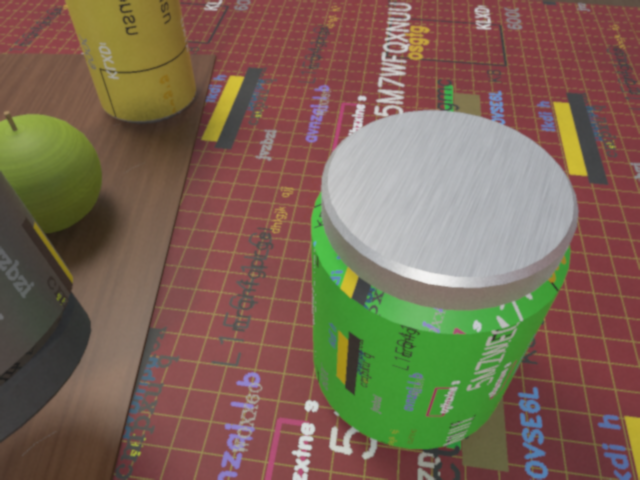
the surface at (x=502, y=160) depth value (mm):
184
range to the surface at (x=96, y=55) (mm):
341
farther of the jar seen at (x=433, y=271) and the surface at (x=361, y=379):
surface at (x=361, y=379)
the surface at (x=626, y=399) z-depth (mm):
249
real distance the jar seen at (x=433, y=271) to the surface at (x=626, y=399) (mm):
156
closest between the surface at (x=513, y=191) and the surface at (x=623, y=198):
surface at (x=513, y=191)
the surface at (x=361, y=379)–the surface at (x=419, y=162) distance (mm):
80
